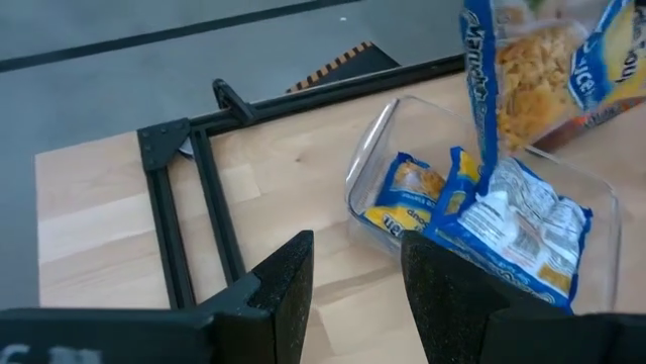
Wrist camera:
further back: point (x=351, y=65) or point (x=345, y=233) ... Point (x=351, y=65).
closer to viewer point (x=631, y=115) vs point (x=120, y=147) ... Point (x=120, y=147).
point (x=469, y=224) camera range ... 29.2 cm.
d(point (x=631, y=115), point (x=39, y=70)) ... 198.0 cm.
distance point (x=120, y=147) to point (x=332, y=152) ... 25.8 cm.
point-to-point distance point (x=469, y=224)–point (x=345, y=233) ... 13.7 cm.
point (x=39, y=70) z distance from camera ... 140.7 cm.
